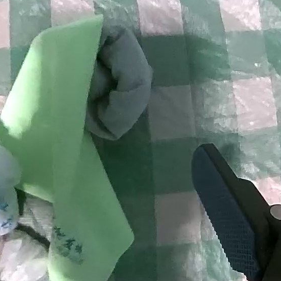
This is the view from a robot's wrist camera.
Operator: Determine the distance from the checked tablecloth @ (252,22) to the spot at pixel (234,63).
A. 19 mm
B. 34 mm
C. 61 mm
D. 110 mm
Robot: B
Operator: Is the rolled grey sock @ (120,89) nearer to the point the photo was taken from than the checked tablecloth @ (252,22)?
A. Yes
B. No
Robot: A
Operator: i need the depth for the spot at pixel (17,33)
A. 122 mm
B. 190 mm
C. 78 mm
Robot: B
